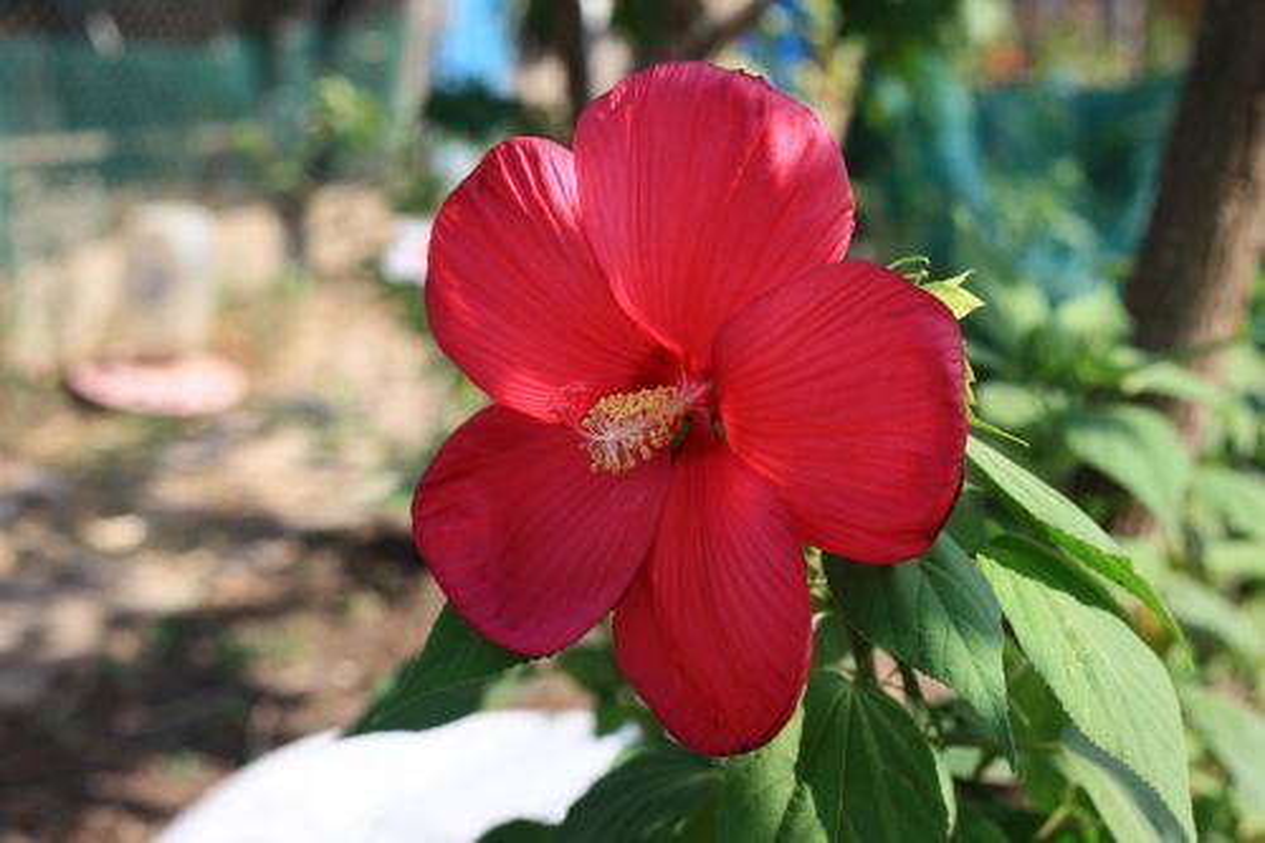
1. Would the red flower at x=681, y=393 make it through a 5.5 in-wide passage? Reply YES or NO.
NO
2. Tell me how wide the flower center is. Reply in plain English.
About 0.8 in across.
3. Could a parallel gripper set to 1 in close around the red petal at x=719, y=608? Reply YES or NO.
NO
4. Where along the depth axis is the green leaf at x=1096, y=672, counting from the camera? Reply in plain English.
Approximately 26.8 in.
